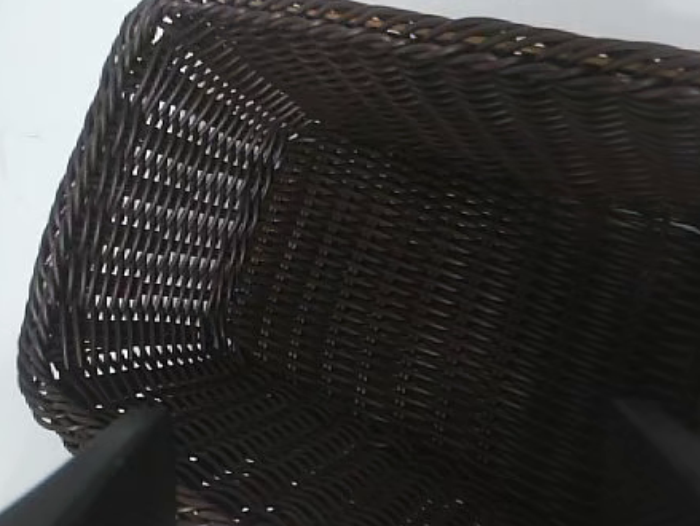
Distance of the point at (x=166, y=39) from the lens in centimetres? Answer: 34.9 centimeters
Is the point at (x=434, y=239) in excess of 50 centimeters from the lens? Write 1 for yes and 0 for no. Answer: 0
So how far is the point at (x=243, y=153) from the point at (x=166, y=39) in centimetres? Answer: 6.8 centimeters
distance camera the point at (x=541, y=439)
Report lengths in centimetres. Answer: 31.7 centimeters
